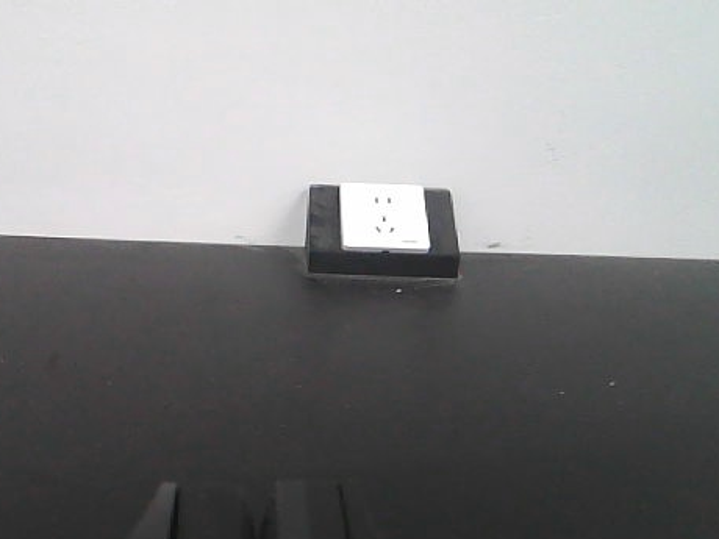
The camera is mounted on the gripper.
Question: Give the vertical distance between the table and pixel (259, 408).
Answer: Measured up from the table, pixel (259, 408) is at 0.0 centimetres.

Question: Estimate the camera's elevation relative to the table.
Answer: The lens's height over the table is 25.1 centimetres.

